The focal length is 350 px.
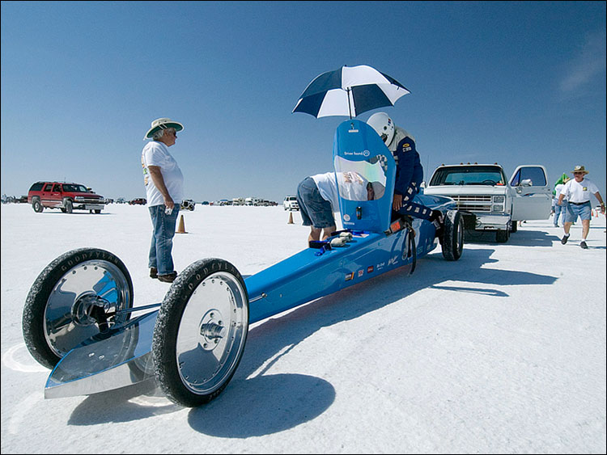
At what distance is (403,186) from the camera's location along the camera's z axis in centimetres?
456

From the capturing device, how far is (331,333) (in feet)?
8.89

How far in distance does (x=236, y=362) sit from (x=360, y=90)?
521 cm

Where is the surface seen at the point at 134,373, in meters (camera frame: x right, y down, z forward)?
(-0.81, 0.70, 1.69)

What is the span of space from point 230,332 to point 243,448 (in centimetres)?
62

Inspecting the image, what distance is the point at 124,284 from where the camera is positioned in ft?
8.14

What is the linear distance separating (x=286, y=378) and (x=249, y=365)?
0.97ft

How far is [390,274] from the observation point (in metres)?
4.86

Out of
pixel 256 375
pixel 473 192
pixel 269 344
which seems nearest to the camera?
pixel 256 375

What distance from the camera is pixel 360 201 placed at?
4.13 metres

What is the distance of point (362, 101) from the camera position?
19.7 feet

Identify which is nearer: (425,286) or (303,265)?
(303,265)

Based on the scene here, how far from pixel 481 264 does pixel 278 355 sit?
4543 millimetres

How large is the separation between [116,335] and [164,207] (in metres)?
2.26

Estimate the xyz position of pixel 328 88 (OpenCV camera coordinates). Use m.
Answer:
(0.33, -1.78, 4.51)

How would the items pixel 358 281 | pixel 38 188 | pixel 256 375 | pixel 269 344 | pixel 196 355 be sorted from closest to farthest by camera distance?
pixel 196 355, pixel 256 375, pixel 269 344, pixel 358 281, pixel 38 188

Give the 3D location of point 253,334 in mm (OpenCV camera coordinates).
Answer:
(-387, 831, 2748)

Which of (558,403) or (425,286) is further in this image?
(425,286)

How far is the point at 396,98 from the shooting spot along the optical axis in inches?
228

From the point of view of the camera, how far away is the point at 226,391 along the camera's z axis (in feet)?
6.23

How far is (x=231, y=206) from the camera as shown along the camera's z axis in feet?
221

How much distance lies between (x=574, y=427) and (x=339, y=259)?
1976mm

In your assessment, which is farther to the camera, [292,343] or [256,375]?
[292,343]
